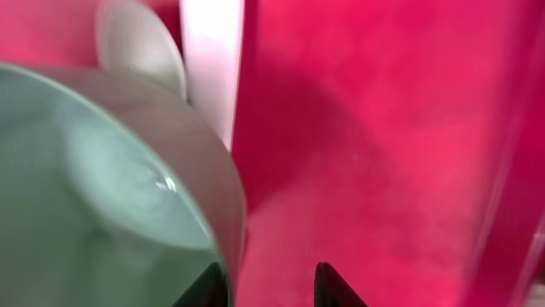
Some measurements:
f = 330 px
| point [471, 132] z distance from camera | 12.0 centimetres. |
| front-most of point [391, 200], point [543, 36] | Point [543, 36]. |
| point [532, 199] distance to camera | 11.7 centimetres. |
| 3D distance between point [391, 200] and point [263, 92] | 6.9 centimetres. |
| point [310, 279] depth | 16.5 centimetres. |
